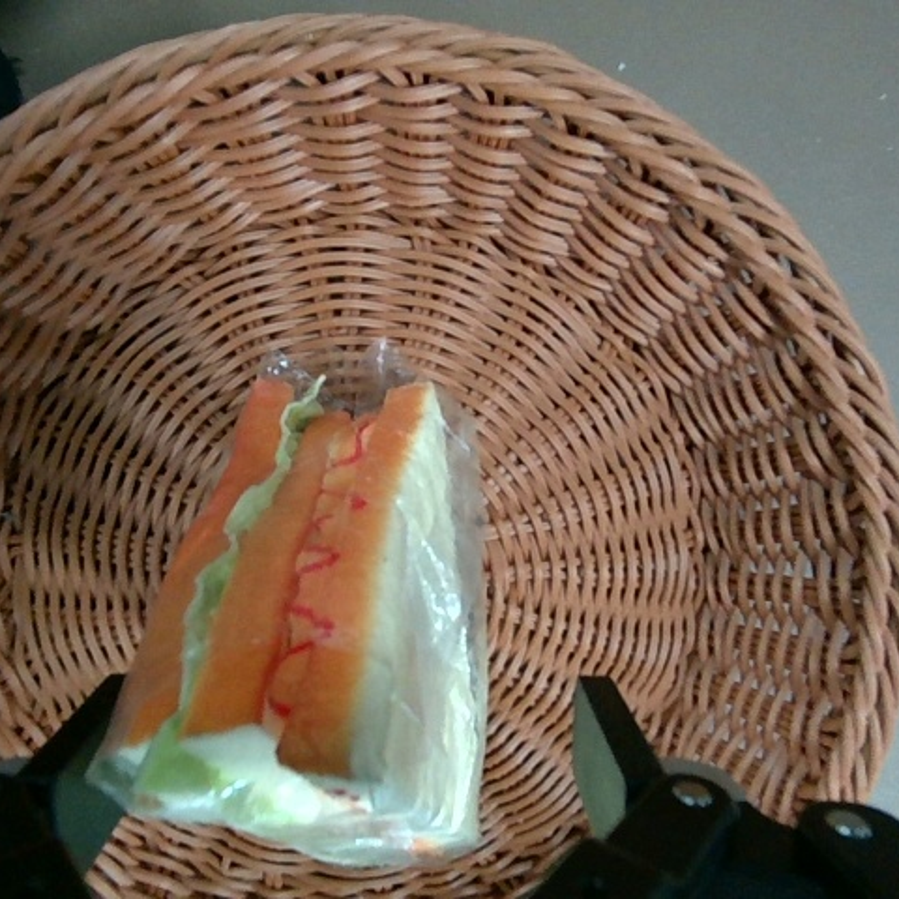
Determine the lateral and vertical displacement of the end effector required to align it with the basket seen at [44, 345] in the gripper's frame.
95 mm to the left, 77 mm up
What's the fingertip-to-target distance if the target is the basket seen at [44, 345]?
roughly 134 mm
